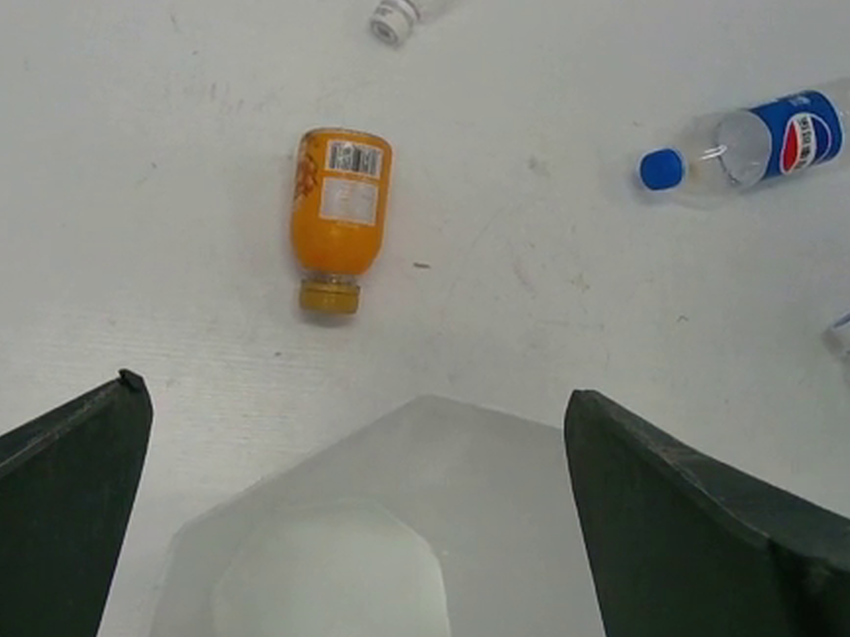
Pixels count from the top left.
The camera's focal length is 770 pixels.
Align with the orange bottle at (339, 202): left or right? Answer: From the hand's current position, the orange bottle at (339, 202) is to the left.
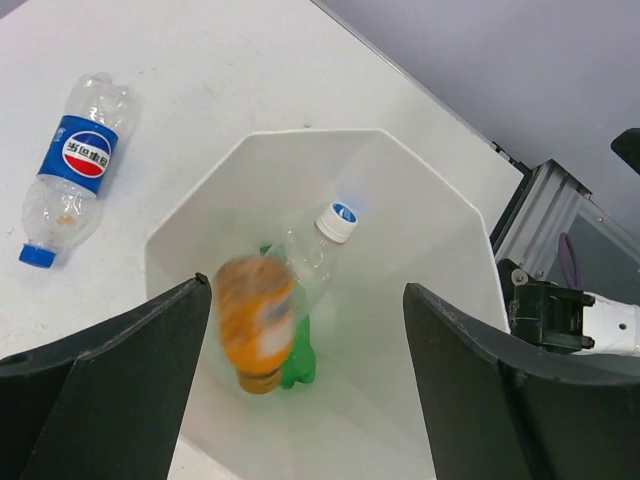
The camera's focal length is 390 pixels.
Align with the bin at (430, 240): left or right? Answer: From the hand's current position, the bin at (430, 240) is to the right.
